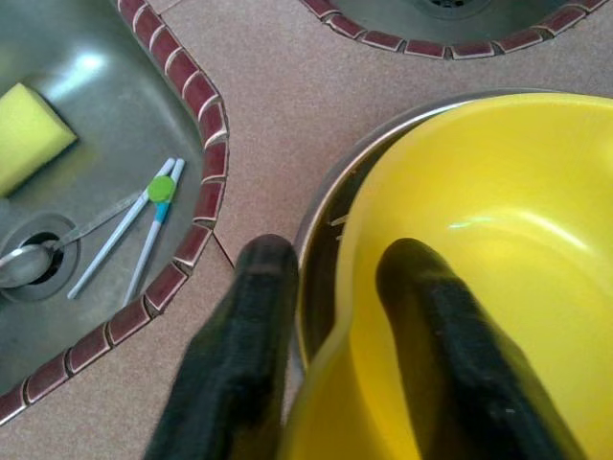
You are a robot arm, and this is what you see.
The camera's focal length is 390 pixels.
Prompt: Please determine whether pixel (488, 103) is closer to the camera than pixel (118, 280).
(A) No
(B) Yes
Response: B

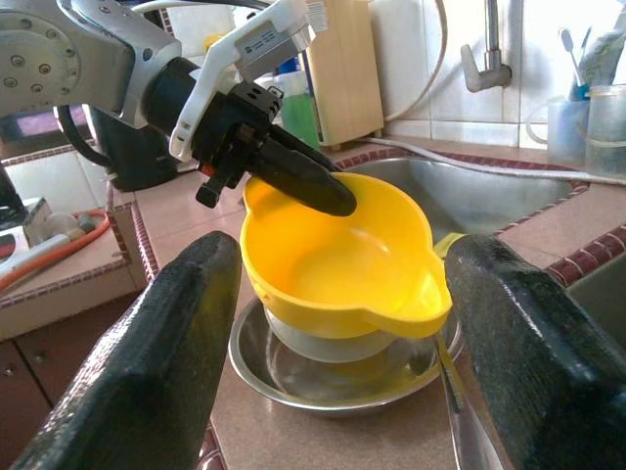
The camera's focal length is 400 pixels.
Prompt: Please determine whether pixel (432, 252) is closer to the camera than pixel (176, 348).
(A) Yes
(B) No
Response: B

